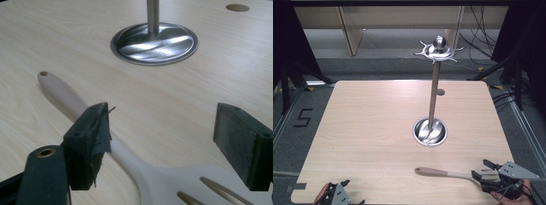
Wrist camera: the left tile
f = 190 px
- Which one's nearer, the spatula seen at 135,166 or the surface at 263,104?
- the spatula seen at 135,166
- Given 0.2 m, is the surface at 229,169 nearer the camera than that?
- yes
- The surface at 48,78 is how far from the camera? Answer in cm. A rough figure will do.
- 26 cm
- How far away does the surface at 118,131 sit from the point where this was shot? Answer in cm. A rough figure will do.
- 19 cm
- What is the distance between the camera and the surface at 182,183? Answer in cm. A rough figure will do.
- 15 cm
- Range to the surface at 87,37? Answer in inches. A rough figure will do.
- 14 in
